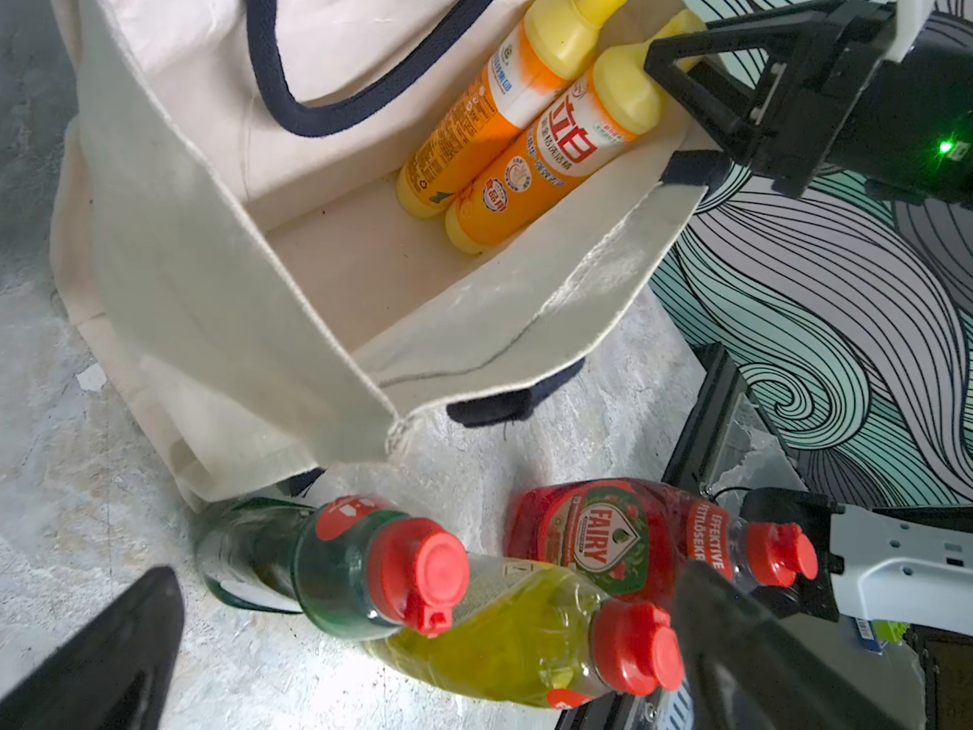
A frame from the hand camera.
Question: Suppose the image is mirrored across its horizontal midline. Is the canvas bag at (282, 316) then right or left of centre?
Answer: left

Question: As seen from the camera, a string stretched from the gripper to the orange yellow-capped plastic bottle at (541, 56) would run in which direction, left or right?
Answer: right

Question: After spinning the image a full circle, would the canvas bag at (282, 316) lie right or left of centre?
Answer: left

